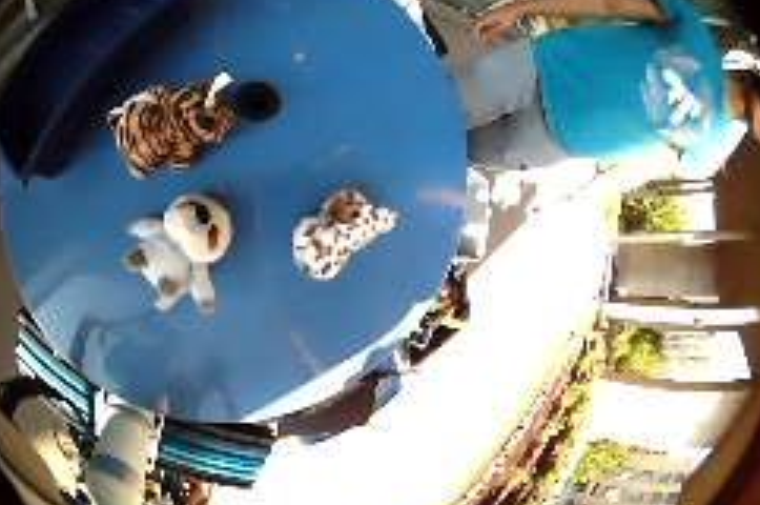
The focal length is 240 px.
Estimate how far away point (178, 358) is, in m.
0.271
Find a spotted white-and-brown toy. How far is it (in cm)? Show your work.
Location: (342, 231)
Edge pixels: (300, 266), (371, 203)
Size in pixels = √((371 − 300)² + (266 − 203)²) = 95 px
Physical size ≈ 13.5 cm
Depth = focal length × physical size / size in pixels = 240 × 13.5 / 95 = 34.1 cm
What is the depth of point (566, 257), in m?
3.409
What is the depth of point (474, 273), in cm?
201.1
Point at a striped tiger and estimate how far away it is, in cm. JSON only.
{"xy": [168, 124], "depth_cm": 22.4}
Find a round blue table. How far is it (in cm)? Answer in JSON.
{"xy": [357, 83], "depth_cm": 43.7}
